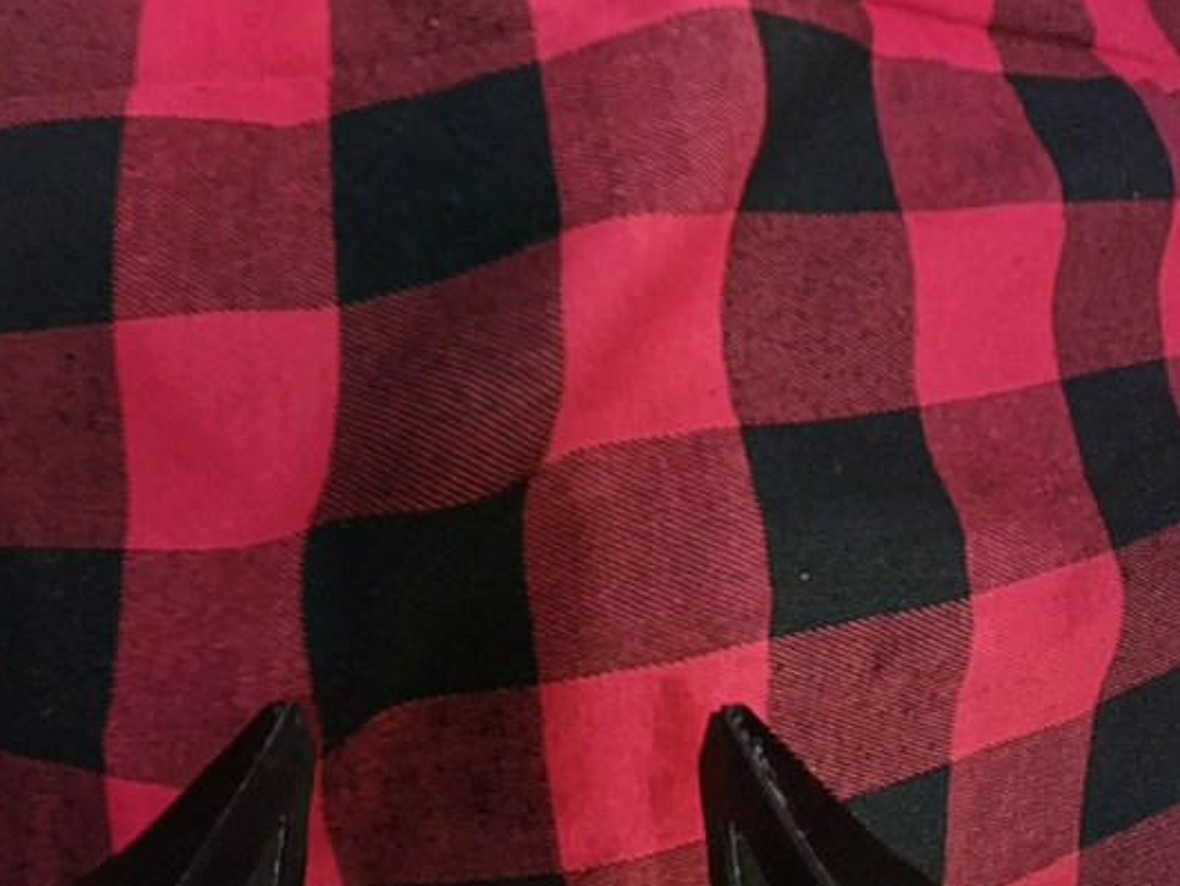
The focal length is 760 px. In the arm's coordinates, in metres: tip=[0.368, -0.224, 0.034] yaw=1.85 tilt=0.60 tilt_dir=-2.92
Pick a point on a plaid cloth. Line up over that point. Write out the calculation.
Plaid cloth: at (517, 301)
Spot straight below the gripper: (500, 698)
Error right in the image ≈ 0.001 m
Error up in the image ≈ 0.063 m
Image right, in the arm's axes = (cos(yaw), sin(yaw)) = (cos(1.85), sin(1.85)) = (-0.276, 0.961)
Image up, in the arm's axes = (-sin(yaw), cos(yaw)) = (-0.961, -0.276)
Move = error right × image right + error up × image up = 0.001 × (-0.276, 0.961) + 0.063 × (-0.961, -0.276) = (-0.061, -0.016) m
Goal = tip + move = (0.368, -0.224) + (-0.061, -0.016) = (0.307, -0.240) m
Distance to move = √((-0.061)² + (-0.016)²) = 0.063 m
Lined up already (within 0.02 m)? 0.063 ≥ 0.02, so no
